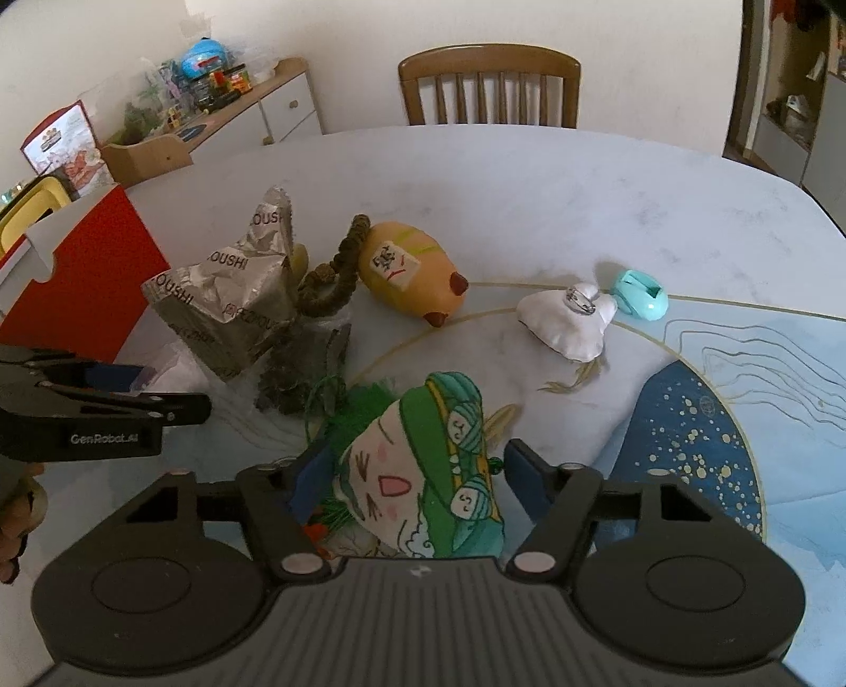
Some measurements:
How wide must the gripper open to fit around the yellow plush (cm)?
4.6
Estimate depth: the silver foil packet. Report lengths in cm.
18.2
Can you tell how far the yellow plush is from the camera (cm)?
21.0
